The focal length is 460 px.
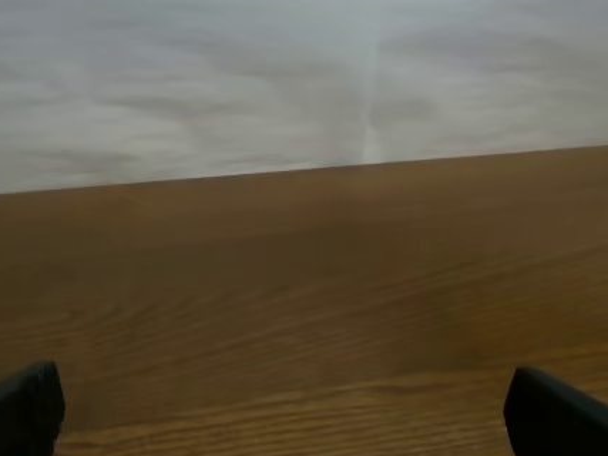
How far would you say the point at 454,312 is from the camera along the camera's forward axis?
0.398m

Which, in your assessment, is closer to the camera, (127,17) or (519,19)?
(127,17)

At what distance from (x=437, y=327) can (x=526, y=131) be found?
475mm

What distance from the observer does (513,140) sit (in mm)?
731

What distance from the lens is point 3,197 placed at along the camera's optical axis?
0.573m

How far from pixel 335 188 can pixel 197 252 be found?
0.221m

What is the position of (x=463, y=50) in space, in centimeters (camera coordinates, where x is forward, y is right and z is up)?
(63.7, 21.6, 24.2)

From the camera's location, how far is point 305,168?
2.203ft

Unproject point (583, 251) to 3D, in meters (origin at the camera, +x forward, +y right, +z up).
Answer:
(0.491, 0.287, -0.024)

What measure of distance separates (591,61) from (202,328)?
680 millimetres

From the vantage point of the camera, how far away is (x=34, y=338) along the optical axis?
13.95 inches

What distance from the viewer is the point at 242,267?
1.471 feet

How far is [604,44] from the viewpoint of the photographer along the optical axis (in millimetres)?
684

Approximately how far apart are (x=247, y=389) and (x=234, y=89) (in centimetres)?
40.0

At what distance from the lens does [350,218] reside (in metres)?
0.540

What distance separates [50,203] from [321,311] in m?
0.387

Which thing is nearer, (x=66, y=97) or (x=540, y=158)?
(x=66, y=97)

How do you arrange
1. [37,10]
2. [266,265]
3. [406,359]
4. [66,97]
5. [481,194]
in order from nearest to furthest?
[406,359], [266,265], [37,10], [66,97], [481,194]

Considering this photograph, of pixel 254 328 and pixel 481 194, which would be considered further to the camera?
pixel 481 194

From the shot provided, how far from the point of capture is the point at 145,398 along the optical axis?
310 mm

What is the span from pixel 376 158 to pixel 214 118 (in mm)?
246

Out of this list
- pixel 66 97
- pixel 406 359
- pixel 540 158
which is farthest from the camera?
pixel 540 158

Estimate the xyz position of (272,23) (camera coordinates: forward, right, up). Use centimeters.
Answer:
(56.0, -3.9, 25.0)
